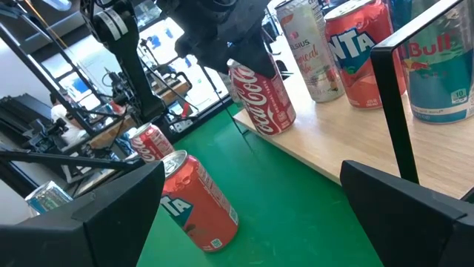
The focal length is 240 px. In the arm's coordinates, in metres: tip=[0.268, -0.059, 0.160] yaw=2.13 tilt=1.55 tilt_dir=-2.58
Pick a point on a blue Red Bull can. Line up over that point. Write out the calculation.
Blue Red Bull can: pixel (444, 74)
Spot straight below the gripper: below the image
Gap right in the image: about 0.159 m
Gap up in the image: about 0.109 m
Image right, in the arm's axes = (cos(yaw), sin(yaw)) = (cos(2.13), sin(2.13)) = (-0.531, 0.848)
Image up, in the arm's axes = (-sin(yaw), cos(yaw)) = (-0.848, -0.531)
Move = gap right * image right + gap up * image up = 0.159 * (-0.531, 0.848) + 0.109 * (-0.848, -0.531) = (-0.177, 0.077) m
Target = tip + move = (0.268, -0.059) + (-0.177, 0.077) = (0.091, 0.018) m
Length of the move = sqrt((-0.177)^2 + 0.077^2) = 0.193 m
Lined up before moving (within 0.02 m)? 0.193 >= 0.02, so no
